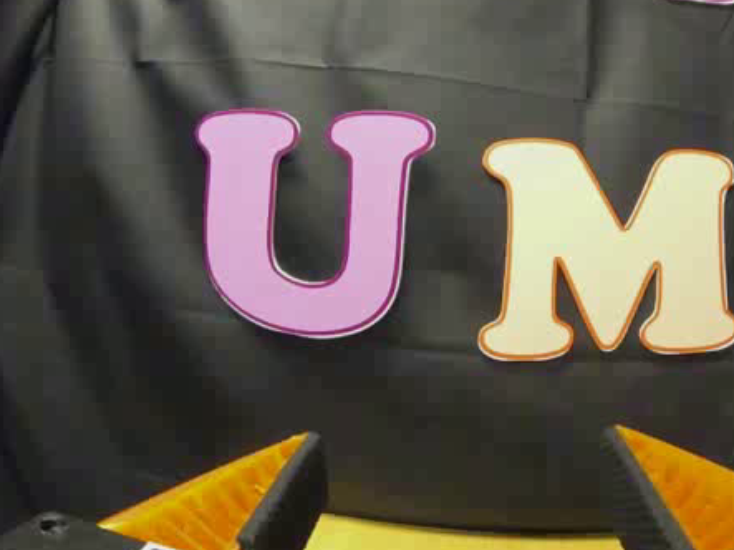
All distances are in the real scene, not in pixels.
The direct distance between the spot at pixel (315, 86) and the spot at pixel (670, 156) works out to 461 mm.
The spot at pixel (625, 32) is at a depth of 580 mm.
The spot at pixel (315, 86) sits 632 mm from the camera.
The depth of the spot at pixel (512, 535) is 660 mm.
